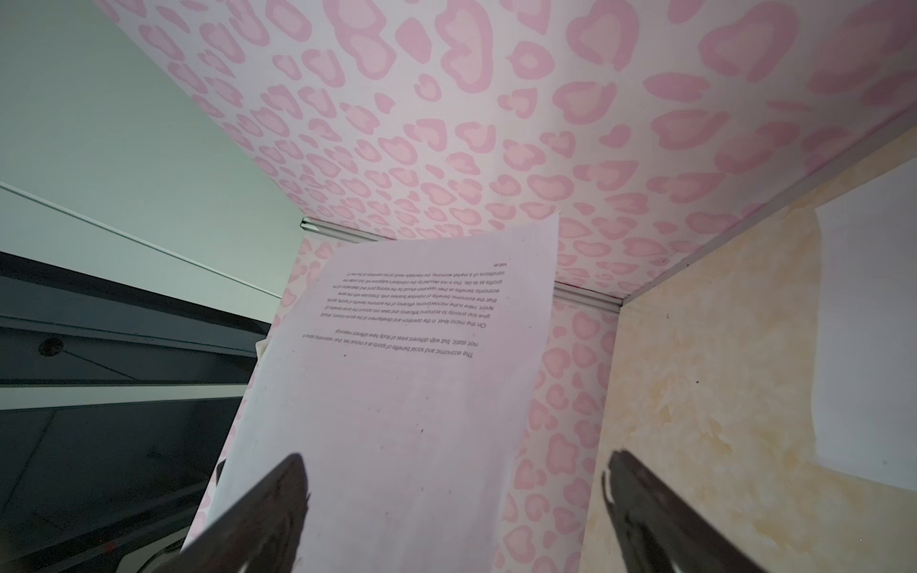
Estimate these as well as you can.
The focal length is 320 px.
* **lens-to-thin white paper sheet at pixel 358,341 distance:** 20.3 cm.
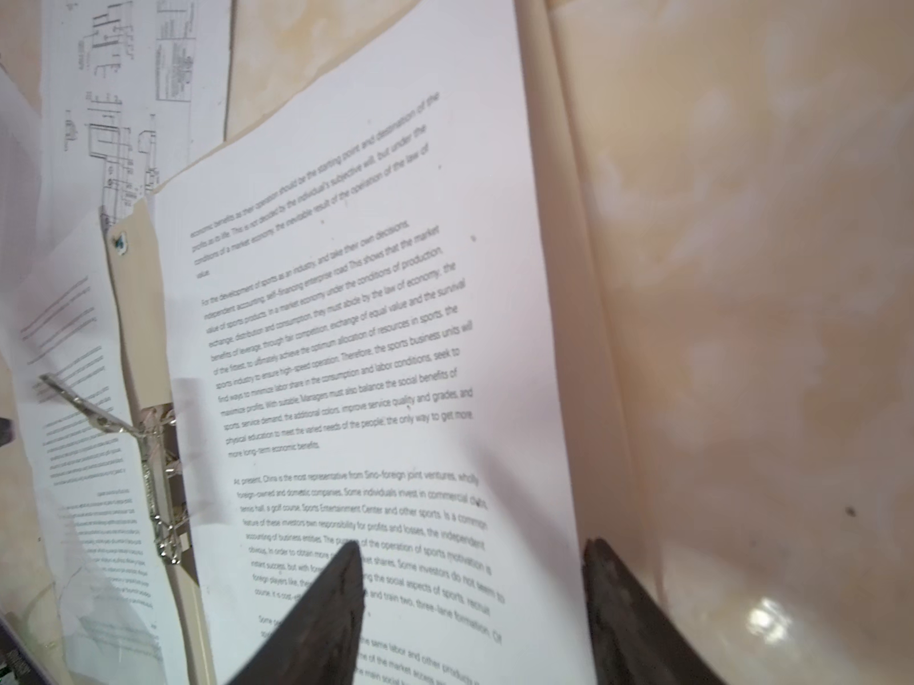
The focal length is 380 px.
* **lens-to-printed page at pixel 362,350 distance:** 14.7 cm.
